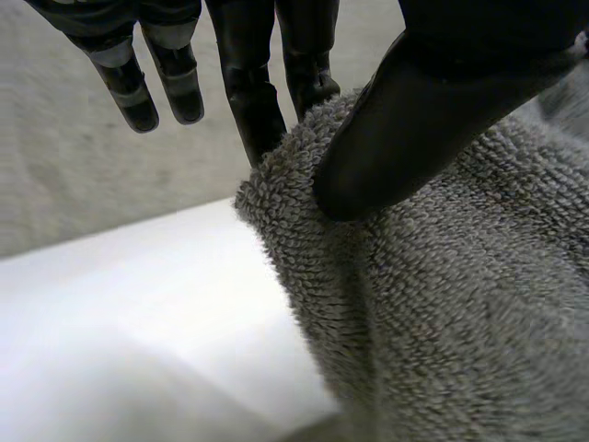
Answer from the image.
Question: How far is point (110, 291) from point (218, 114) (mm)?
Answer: 432 mm

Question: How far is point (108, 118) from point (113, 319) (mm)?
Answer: 353 mm

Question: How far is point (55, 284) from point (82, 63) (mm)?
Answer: 331 mm

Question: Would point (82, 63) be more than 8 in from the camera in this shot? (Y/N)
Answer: Y

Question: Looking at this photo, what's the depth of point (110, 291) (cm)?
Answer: 42.9 cm

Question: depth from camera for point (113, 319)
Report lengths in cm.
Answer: 38.0 cm

